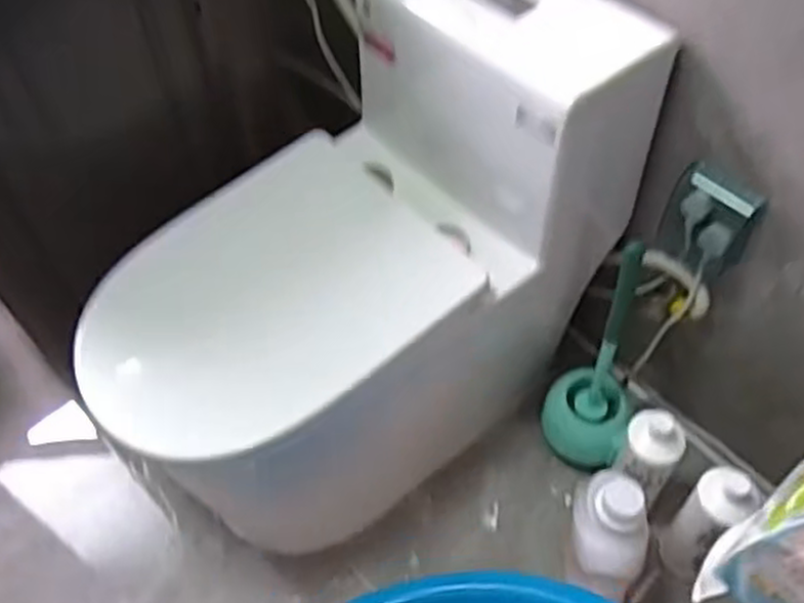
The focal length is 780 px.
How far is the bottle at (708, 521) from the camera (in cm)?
102.2
